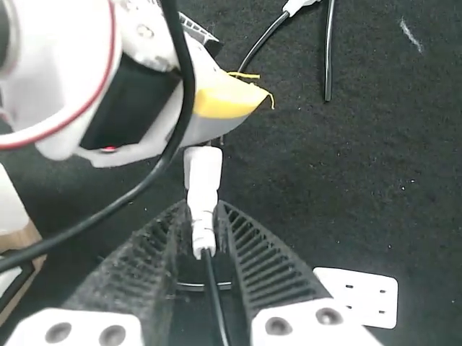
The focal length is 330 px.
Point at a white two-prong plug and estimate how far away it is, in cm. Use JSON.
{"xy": [202, 171], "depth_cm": 13.4}
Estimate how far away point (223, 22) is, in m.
0.248
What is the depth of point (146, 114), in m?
0.100
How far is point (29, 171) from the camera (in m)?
0.203
